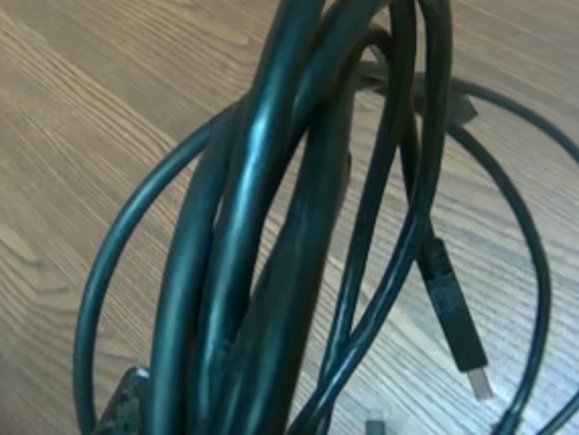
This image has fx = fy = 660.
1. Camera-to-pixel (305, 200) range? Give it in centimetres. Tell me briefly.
8.3 cm.
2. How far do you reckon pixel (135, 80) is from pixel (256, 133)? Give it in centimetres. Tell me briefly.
Roughly 58.5 cm.
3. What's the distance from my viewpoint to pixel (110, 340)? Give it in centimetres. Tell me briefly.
That's 54.3 cm.
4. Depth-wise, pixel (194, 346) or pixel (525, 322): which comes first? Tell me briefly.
Pixel (194, 346), by the look of it.
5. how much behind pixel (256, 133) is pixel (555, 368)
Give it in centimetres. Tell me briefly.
About 40.4 cm.
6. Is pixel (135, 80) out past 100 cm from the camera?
no
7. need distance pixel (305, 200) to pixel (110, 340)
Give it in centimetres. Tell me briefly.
Straight line: 49.5 cm.
